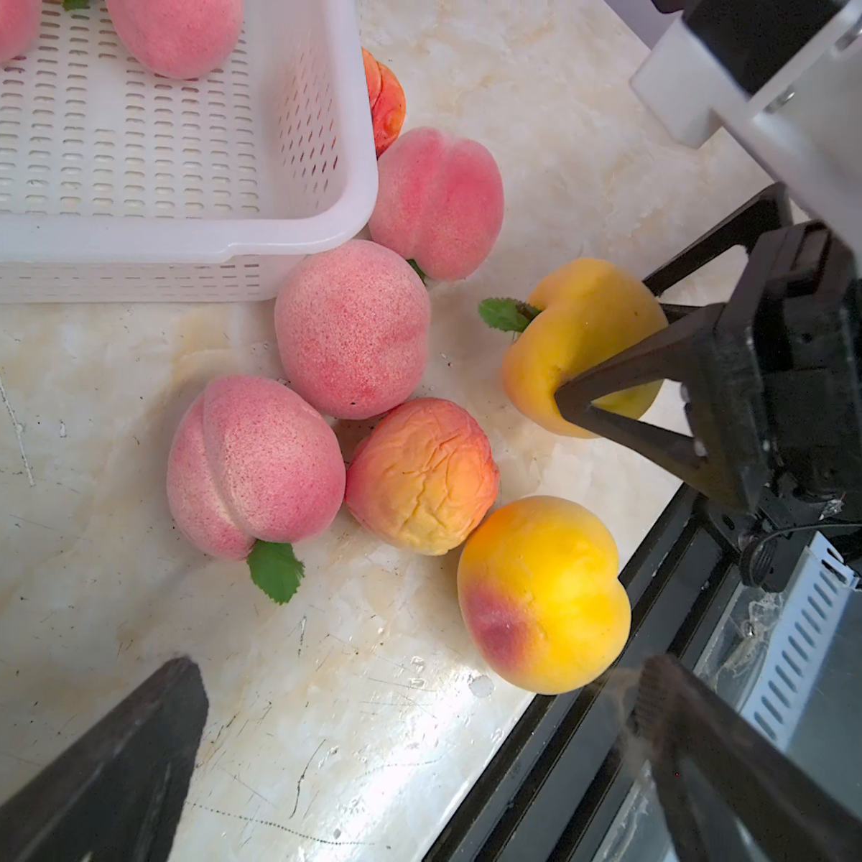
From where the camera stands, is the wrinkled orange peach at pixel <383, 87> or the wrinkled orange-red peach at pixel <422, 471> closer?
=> The wrinkled orange-red peach sits closer.
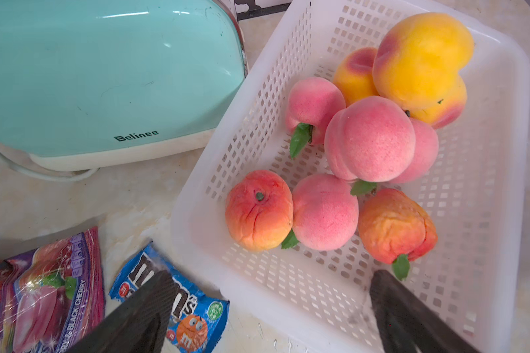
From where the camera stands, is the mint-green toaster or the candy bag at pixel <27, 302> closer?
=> The mint-green toaster sits closer.
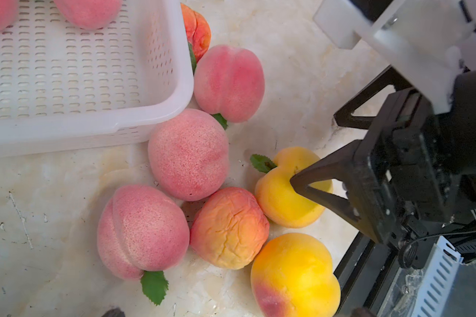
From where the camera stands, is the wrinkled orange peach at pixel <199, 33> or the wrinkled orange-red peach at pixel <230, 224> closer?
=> The wrinkled orange-red peach sits closer.
